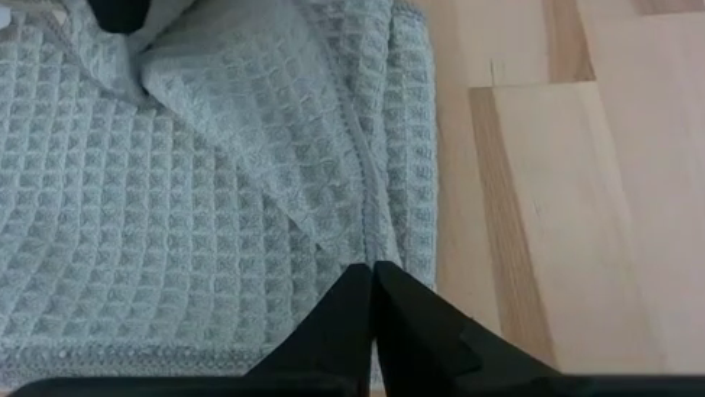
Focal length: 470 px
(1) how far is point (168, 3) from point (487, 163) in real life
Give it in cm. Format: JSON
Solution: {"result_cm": 11.6}
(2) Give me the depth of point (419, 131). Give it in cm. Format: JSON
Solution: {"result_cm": 14.8}
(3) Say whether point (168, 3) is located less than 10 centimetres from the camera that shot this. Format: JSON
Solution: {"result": false}
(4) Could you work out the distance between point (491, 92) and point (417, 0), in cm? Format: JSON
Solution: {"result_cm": 4.8}
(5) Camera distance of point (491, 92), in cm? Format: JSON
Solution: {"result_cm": 16.7}
